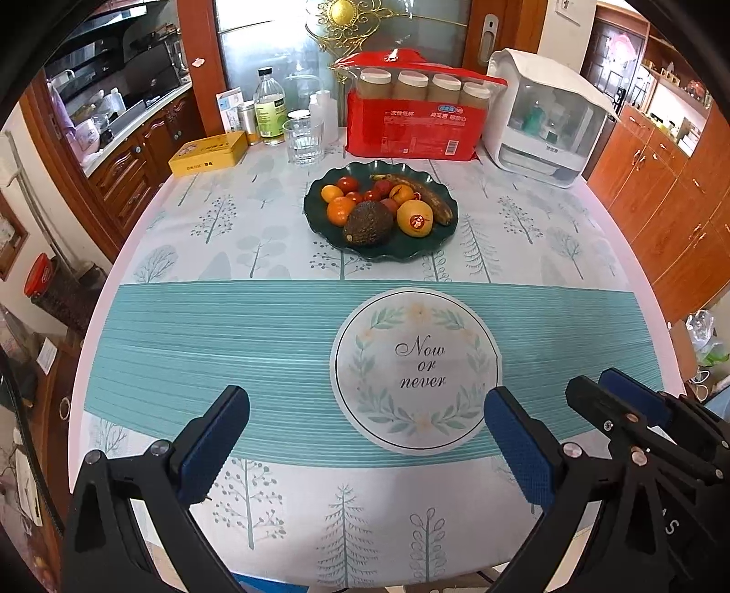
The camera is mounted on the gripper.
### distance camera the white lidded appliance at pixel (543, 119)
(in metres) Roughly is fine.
0.41

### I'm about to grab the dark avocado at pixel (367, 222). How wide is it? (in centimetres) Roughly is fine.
7

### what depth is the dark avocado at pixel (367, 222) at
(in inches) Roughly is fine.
14

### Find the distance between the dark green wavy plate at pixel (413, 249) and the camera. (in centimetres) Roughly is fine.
39

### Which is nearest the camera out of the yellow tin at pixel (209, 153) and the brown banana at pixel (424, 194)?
brown banana

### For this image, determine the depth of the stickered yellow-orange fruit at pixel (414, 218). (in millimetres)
370

